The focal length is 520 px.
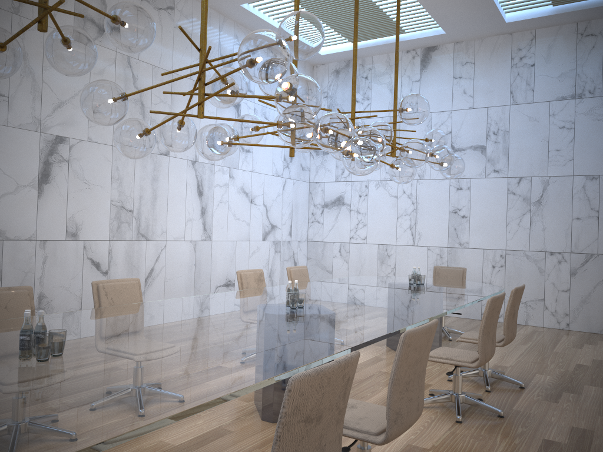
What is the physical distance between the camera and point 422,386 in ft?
9.44

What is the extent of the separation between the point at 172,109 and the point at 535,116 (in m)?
5.94

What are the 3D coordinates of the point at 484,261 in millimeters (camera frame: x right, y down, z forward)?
(3208, 615, 9162)

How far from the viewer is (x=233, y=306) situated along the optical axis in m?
4.16

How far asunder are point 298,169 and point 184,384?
886 centimetres

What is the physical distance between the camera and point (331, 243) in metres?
10.8

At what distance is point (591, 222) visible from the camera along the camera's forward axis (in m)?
8.30

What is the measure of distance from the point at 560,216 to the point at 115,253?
6919 mm

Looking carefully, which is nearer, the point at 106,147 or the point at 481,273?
the point at 106,147

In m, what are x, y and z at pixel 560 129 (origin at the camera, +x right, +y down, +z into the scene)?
(4.25, -1.59, 8.58)

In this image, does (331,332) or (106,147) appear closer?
(331,332)

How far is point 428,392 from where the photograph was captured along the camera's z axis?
4.83m

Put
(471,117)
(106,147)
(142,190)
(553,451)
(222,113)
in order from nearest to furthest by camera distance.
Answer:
1. (553,451)
2. (106,147)
3. (142,190)
4. (222,113)
5. (471,117)

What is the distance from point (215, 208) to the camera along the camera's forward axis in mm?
8630

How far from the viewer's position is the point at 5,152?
18.7ft

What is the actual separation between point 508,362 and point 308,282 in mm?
2518

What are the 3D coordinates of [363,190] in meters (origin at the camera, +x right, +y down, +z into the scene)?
(1.24, -0.70, 10.44)

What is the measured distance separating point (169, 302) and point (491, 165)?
267 inches

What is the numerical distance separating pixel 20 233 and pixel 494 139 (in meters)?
7.47

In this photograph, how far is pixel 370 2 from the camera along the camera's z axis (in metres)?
8.20

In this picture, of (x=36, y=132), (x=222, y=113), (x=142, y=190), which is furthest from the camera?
(x=222, y=113)

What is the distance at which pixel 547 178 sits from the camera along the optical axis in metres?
8.66

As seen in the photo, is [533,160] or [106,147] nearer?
[106,147]
